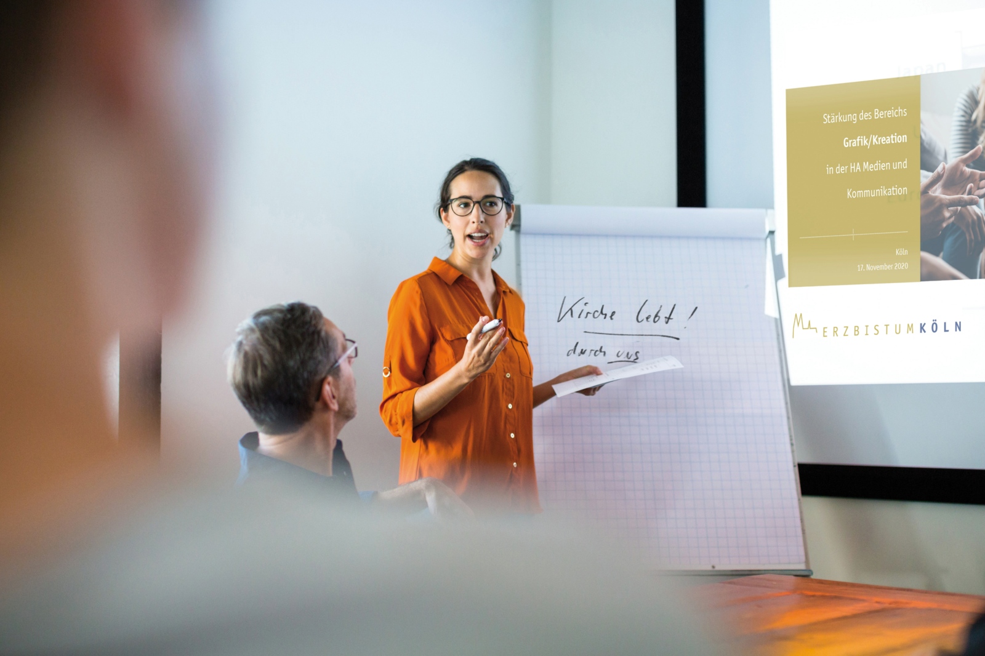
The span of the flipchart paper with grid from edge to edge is 0.7 m.
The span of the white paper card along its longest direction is 0.3 m.
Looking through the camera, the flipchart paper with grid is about 2.4 m away.
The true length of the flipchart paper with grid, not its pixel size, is 1.0 m.
